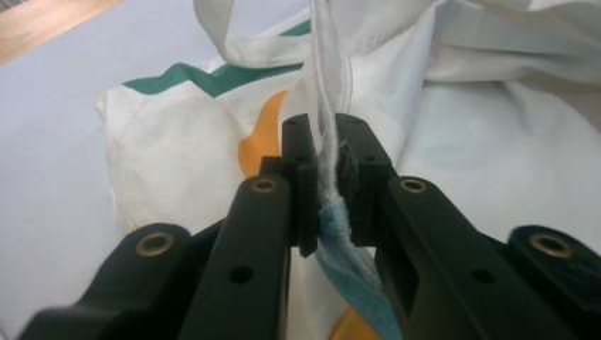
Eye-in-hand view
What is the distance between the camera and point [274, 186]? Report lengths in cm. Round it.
8 centimeters
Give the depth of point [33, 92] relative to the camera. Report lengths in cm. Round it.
23 centimeters
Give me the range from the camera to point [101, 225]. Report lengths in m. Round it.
0.18 meters
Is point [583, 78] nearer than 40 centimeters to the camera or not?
yep
